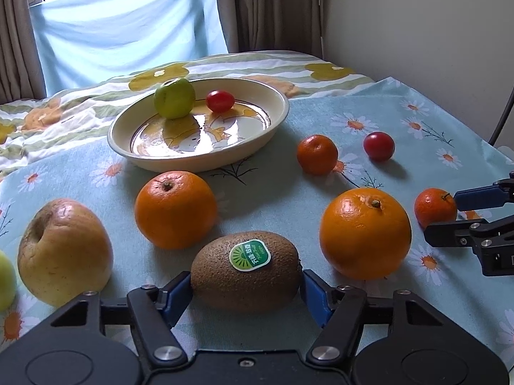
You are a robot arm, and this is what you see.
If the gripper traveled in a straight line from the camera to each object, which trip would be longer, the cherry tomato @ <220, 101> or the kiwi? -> the cherry tomato
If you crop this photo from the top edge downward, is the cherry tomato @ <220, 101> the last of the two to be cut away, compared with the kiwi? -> no
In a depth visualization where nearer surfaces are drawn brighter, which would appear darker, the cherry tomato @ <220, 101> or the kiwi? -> the cherry tomato
